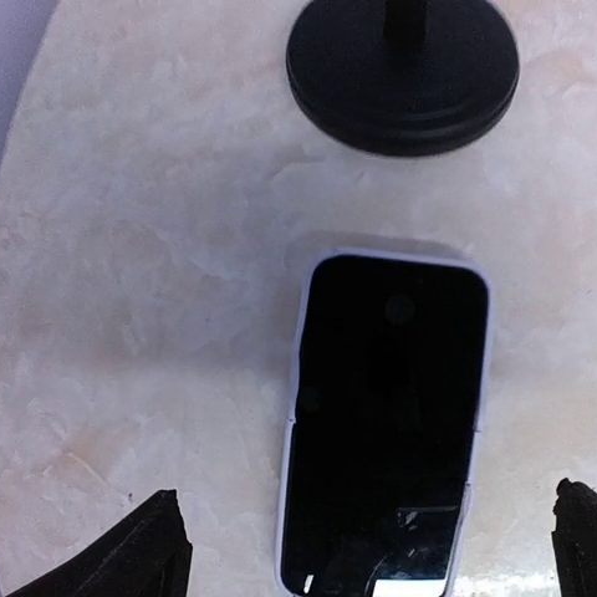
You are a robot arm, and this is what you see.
> Give the distance from the end effector fingertips to the black round-based phone stand at (401, 69). Answer in a sentence.
Distance is 17.3 cm.
